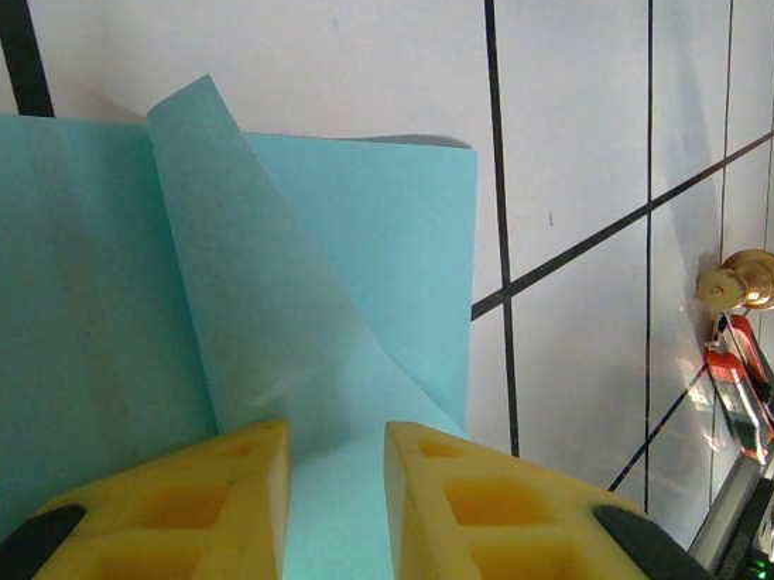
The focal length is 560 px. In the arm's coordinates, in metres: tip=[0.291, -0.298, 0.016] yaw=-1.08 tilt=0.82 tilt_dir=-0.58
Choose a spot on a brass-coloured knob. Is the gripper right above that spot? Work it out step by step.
Brass-coloured knob: at (746, 282)
Spot straight below the gripper: (316, 439)
Error right in the picture ≈ 0.244 m
Error up in the picture ≈ 0.000 m
Picture right, in the arm's axes = (cos(yaw), sin(yaw)) = (cos(-1.08), sin(-1.08)) = (0.471, -0.882)
Picture up, in the arm's axes = (-sin(yaw), cos(yaw)) = (0.882, 0.471)
Move = error right × picture right + error up × picture up = 0.244 × (0.471, -0.882) + 0.000 × (0.882, 0.471) = (0.115, -0.215) m
Goal = tip + move = (0.291, -0.298) + (0.115, -0.215) = (0.406, -0.513) m
Distance to move = √(0.115² + (-0.215)²) = 0.244 m
Lined up (within 0.02 m)? 0.244 ≥ 0.02, so no
